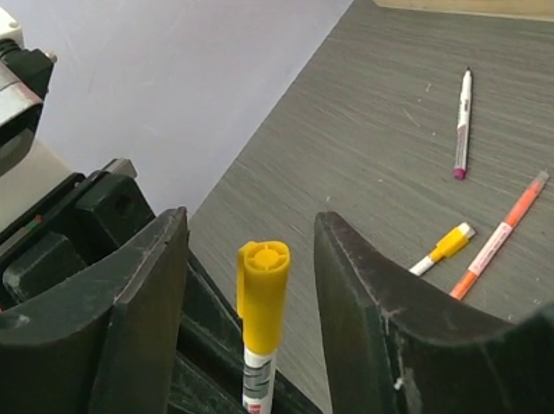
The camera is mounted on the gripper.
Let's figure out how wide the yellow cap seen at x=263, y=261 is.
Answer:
The yellow cap seen at x=263, y=261: about 0.013 meters.
